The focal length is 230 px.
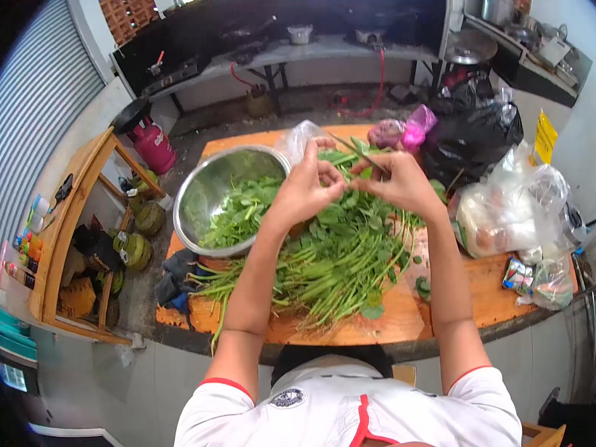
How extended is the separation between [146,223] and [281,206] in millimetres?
1461

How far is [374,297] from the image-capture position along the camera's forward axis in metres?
0.385

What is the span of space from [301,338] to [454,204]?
42.0 cm

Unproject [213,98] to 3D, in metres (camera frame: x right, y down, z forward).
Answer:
(-0.880, -1.255, 1.954)

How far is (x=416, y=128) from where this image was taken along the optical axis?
46.7 cm

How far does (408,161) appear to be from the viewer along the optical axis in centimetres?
27.2

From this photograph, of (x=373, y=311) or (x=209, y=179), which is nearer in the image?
(x=373, y=311)

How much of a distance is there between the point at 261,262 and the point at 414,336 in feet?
1.011

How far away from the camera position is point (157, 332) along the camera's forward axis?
3.618 feet

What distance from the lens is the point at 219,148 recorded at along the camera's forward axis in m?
0.694

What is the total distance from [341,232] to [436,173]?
0.279m

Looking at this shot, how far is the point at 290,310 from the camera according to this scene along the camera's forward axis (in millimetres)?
380

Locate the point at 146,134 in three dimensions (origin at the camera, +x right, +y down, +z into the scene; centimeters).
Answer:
(-129.8, -74.1, 150.8)

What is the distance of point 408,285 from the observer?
1.292ft

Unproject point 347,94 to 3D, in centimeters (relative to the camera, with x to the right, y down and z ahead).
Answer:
(41.3, -113.4, 174.3)

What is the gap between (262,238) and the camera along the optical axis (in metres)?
0.297

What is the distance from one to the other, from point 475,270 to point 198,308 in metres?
0.615

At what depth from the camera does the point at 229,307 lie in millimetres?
325

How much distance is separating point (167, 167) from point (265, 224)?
193.7 cm
